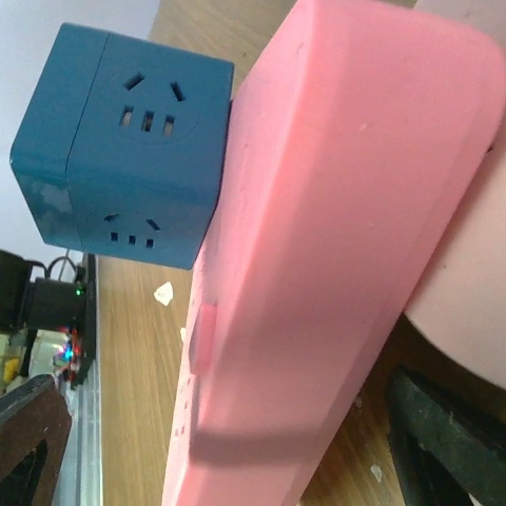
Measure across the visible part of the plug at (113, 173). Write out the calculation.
Actual size ~ 7.6 cm
Opposite edges: (95, 253), (145, 41)
Size in the image = sqrt((145 - 95)**2 + (253 - 41)**2) = 218 px
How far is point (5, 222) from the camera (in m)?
0.753
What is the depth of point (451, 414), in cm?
6.8
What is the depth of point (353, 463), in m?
0.115
